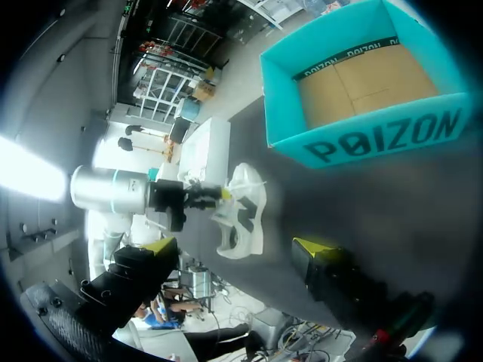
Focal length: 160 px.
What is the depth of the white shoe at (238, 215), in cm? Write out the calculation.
Real span ≈ 27.8 cm
Edges: (235, 259), (242, 163)
Span in the image = √((242 − 235)² + (259 − 163)²) = 96 px
Distance = focal length × real span / span in the image = 160 × 27.8 / 96 = 46.3 cm
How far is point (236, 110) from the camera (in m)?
2.144
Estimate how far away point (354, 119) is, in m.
0.141
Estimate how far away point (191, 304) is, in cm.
194.6
